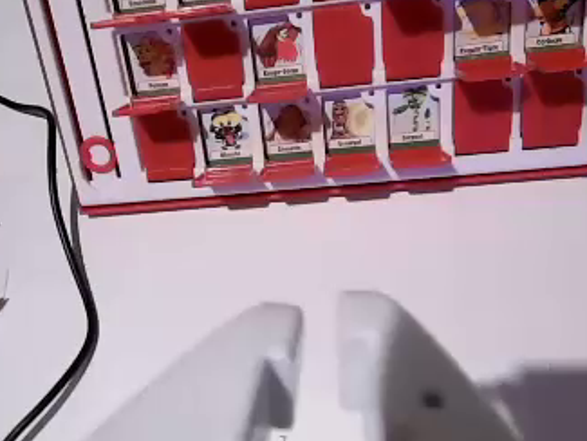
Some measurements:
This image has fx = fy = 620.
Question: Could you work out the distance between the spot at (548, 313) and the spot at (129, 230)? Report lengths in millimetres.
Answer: About 213 millimetres.

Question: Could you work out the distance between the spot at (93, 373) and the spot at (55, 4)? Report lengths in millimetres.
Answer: About 178 millimetres.

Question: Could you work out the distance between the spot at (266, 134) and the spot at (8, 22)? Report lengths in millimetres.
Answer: About 208 millimetres.

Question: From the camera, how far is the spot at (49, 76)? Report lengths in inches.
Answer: About 12.0 inches.

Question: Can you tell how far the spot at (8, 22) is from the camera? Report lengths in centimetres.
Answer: About 40.4 centimetres.

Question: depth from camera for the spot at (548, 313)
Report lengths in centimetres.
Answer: About 29.2 centimetres.

